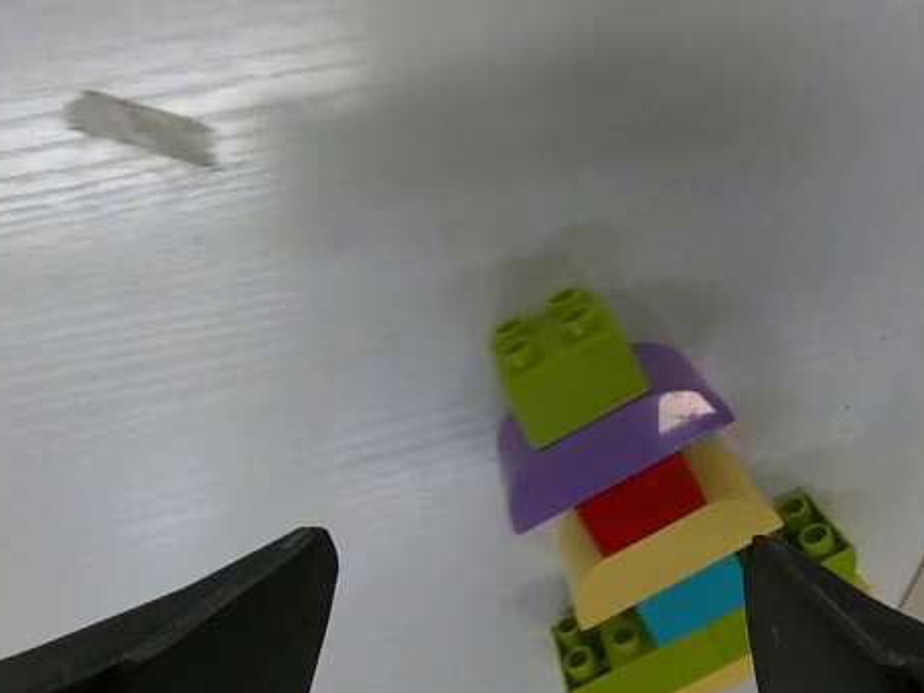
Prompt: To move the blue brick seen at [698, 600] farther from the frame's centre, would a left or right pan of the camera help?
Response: left

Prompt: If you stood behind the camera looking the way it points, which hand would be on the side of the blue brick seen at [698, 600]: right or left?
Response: right

